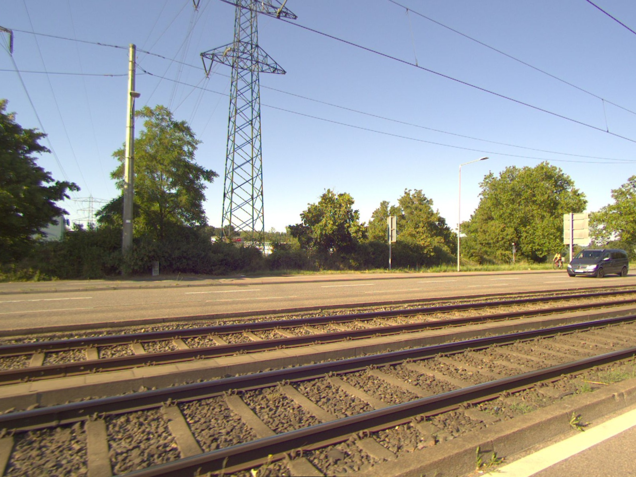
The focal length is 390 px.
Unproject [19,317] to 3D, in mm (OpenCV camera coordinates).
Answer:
(-6241, 1585, 8008)

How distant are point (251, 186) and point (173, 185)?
33.0 metres

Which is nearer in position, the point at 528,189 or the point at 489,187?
the point at 528,189

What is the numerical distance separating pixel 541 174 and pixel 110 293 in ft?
214

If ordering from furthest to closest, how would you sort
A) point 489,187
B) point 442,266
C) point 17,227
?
1. point 489,187
2. point 442,266
3. point 17,227

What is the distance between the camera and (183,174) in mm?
21393

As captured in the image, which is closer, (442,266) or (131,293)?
(131,293)

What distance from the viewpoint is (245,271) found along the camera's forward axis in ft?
73.7

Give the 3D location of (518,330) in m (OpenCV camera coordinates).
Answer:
(3.62, 1.61, 7.15)

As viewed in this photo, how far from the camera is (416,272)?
1012 inches

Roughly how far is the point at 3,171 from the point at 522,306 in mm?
19360

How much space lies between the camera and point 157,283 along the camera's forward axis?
1694 centimetres

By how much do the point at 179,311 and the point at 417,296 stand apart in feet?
21.5

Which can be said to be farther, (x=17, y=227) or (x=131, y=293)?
(x=17, y=227)

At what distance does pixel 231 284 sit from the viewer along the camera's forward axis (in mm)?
16636

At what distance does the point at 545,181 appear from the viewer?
61.0m

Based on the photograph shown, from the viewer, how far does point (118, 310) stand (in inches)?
354

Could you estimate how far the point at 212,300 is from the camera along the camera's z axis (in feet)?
35.6

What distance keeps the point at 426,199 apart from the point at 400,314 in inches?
1523

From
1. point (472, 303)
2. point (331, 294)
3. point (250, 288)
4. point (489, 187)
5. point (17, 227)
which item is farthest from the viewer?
point (489, 187)

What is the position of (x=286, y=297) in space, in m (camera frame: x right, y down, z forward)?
(-0.96, 1.71, 11.79)

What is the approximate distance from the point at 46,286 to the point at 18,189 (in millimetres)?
3917

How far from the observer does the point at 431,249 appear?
36.1 metres
